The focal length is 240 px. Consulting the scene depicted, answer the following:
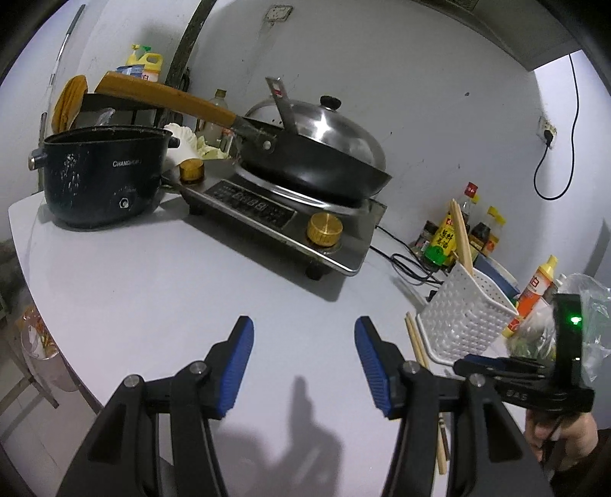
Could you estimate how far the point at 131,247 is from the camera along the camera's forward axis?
0.799 ft

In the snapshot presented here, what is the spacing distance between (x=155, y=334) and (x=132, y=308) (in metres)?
0.039

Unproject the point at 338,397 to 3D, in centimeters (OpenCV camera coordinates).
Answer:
(3.3, 12.3, 18.4)

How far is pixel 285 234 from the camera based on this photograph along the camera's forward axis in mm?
272

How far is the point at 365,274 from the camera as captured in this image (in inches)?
15.94

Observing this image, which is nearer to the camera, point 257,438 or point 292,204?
point 257,438

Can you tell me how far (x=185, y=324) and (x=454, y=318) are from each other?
0.309m

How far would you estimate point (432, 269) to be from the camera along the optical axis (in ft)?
1.856

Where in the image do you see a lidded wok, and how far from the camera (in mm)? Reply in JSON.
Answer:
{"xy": [317, 153], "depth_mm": 289}

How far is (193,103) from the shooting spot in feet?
0.637

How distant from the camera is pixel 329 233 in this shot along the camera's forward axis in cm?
25.6

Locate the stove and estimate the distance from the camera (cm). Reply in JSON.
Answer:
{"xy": [283, 218], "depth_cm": 29.2}

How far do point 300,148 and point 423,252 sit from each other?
47.0 centimetres

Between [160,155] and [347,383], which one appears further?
[160,155]

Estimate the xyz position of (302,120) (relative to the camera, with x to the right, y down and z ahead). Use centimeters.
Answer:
(0.0, -20.8, 30.3)

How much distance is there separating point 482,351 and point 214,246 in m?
0.419

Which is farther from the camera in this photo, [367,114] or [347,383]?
[367,114]

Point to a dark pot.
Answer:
(99, 176)

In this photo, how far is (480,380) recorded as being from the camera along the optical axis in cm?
6.0

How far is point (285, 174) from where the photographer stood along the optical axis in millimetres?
325
